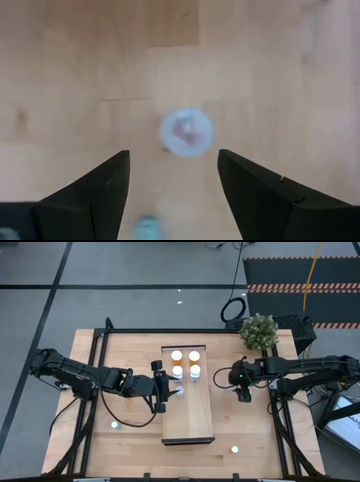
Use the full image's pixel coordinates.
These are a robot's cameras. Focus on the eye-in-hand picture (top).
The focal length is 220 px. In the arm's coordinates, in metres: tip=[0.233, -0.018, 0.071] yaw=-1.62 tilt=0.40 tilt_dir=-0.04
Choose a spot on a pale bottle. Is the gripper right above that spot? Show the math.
Pale bottle: at (186, 130)
Where the gripper would land: (165, 146)
Offset right in the picture ≈ 0.019 m
Offset up in the picture ≈ 0.013 m
Picture right, in the arm's axes = (cos(yaw), sin(yaw)) = (cos(-1.62), sin(-1.62)) = (-0.049, -0.999)
Picture up, in the arm's axes = (-sin(yaw), cos(yaw)) = (0.999, -0.049)
Move = offset right × picture right + offset up × picture up = 0.019 × (-0.049, -0.999) + 0.013 × (0.999, -0.049) = (0.012, -0.020) m
New position = tip + move = (0.233, -0.018) + (0.012, -0.020) = (0.245, -0.038) m
Distance to move = √(0.012² + (-0.020)²) = 0.023 m
Lined up (within 0.02 m)? 0.023 ≥ 0.02, so no
